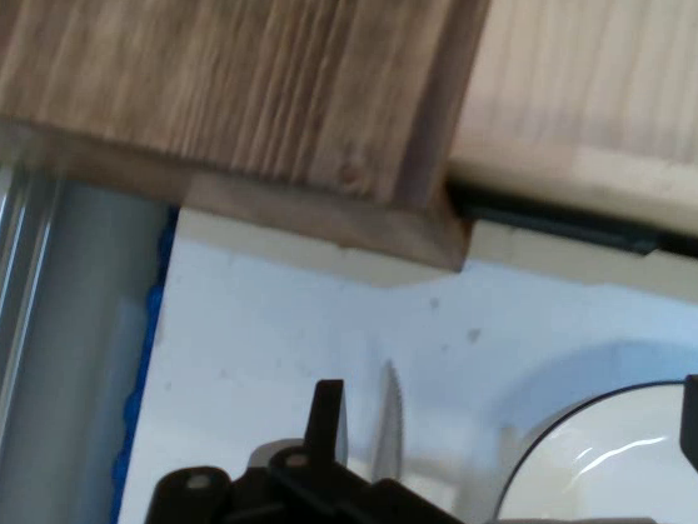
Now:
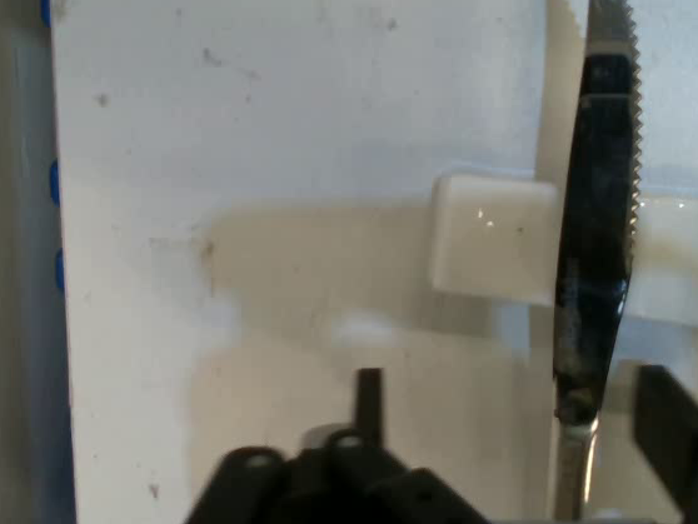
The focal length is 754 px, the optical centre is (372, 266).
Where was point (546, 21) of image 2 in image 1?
[379, 384]
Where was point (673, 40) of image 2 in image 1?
[436, 403]
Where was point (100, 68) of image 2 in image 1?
[168, 372]
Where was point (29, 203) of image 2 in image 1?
[104, 422]
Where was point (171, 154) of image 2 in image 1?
[193, 420]
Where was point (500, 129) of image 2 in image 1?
[353, 432]
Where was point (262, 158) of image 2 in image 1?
[236, 428]
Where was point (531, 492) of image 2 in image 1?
out of view
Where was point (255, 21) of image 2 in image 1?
[246, 361]
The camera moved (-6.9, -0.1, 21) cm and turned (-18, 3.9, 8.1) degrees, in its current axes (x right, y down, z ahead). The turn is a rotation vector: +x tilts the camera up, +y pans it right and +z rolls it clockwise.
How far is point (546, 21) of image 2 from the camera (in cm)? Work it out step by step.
In image 1: (379, 384)
Lens distortion: small
Corrected for the turn = (379, 384) rotated by (18, -3.9, -8.1) degrees = (327, 147)
Shift in x = 327 - 546 = -219 px
Pixels from centre = 327 - 372 = -45 px
Depth = (focal length × move right - pixels from centre × move ahead) / shift = (754 × (-6.9) - (-45) × 21) / (-219) = (-5202.6 - (-945)) / (-219) = -4257.6 / (-219) = 19.4 cm
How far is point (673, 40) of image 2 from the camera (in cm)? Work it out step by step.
In image 1: (436, 403)
Lens distortion: small
Corrected for the turn = (436, 403) rotated by (18, -3.9, -8.1) degrees = (386, 158)
Shift in x = 386 - 673 = -287 px
Pixels from centre = 386 - 372 = 14 px
Depth = (focal length × move right - pixels from centre × move ahead) / shift = (754 × (-6.9) - 14 × 21) / (-287) = (-5202.6 - 294) / (-287) = -5496.6 / (-287) = 19.2 cm
